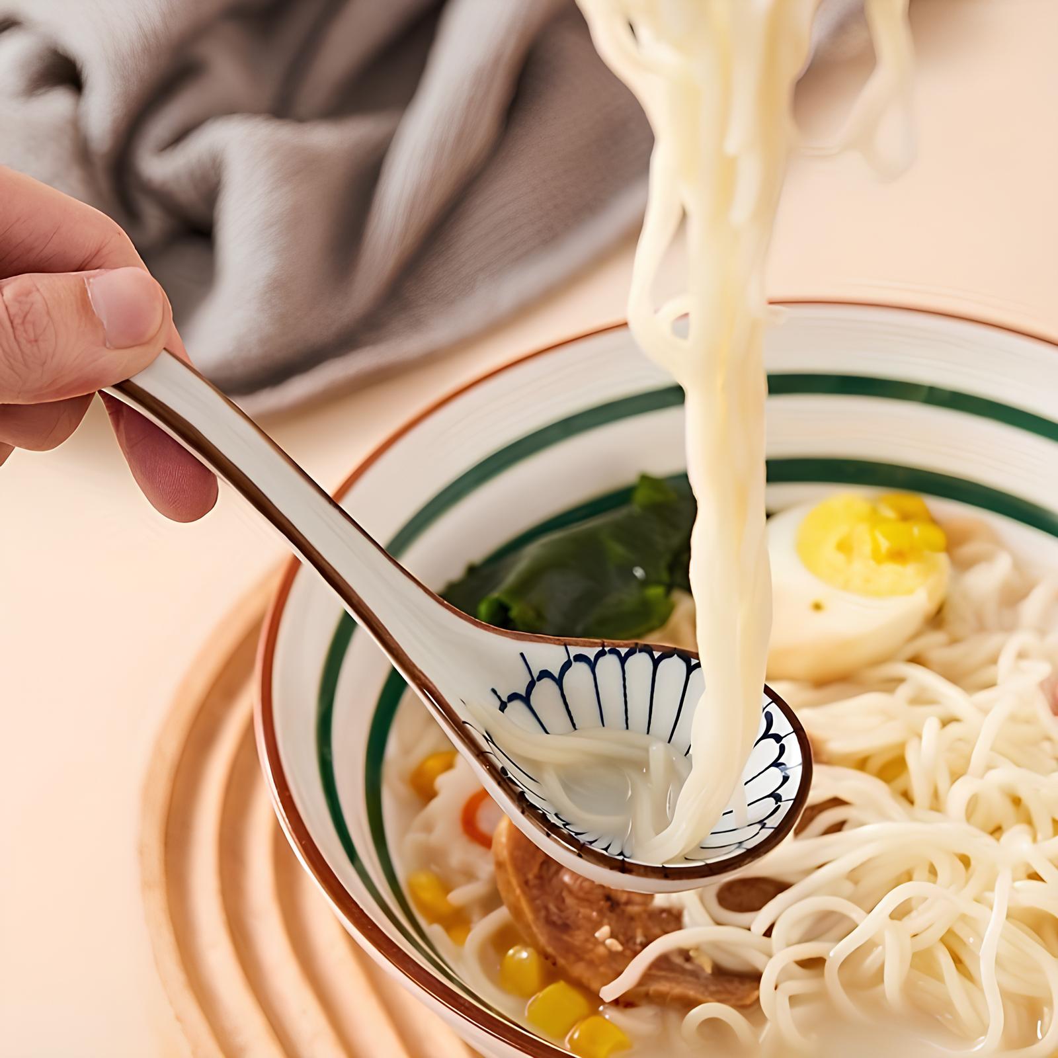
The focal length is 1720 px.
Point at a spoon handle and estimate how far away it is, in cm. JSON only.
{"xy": [285, 500], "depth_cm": 30.1}
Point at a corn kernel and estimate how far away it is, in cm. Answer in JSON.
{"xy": [557, 1008], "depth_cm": 32.1}
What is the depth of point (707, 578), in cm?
30.6
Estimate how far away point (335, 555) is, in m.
0.305
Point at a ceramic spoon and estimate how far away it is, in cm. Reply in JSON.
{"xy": [495, 659], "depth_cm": 32.7}
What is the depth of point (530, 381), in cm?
37.0
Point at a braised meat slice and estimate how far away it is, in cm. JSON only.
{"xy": [602, 929], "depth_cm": 33.1}
